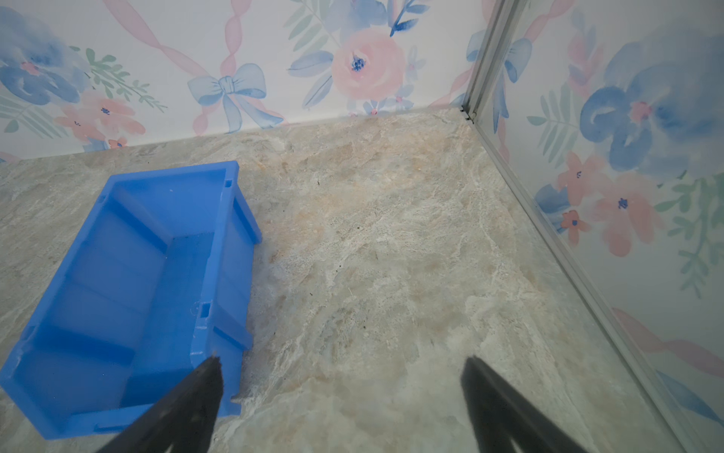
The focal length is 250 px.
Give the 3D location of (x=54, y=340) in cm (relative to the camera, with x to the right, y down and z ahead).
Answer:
(-25.0, 9.3, 21.8)

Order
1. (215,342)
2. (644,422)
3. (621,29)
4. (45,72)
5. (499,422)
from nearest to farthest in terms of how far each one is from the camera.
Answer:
1. (499,422)
2. (215,342)
3. (644,422)
4. (621,29)
5. (45,72)

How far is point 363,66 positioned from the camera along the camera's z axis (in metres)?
0.494

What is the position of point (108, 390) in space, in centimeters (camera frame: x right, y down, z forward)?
(-24.2, 16.0, 26.1)

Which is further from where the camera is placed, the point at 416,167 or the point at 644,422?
the point at 416,167

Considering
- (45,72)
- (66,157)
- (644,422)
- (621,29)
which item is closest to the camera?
(644,422)

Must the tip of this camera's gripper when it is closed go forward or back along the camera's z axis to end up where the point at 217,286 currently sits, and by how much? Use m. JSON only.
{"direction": "forward", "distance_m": 0.129}

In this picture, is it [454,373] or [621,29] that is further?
[621,29]

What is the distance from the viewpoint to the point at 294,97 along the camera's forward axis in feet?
1.707

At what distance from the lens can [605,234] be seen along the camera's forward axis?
342mm

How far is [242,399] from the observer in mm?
270

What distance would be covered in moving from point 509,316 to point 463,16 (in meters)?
0.478

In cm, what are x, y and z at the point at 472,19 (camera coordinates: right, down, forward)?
(23.4, -34.9, 45.9)

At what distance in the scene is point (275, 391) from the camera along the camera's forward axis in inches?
10.75

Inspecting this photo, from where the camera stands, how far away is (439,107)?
57.9 centimetres

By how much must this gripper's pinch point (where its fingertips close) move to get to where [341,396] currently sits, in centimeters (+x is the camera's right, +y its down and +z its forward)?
(-0.2, 11.8, 17.3)

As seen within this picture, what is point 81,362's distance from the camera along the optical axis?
0.239 metres

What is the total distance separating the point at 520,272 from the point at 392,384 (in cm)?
21.4

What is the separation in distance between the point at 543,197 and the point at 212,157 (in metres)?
0.600

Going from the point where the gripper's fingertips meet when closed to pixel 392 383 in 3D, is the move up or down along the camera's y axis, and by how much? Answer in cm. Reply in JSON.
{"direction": "down", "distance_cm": 10.8}

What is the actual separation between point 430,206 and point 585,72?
258 mm

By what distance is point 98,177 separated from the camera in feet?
1.547

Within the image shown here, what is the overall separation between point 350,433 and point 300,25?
54.9 cm

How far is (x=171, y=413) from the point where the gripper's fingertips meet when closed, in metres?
0.052

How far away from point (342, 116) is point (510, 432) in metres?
0.570

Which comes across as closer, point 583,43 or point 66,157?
point 583,43

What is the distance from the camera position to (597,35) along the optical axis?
32.2 cm
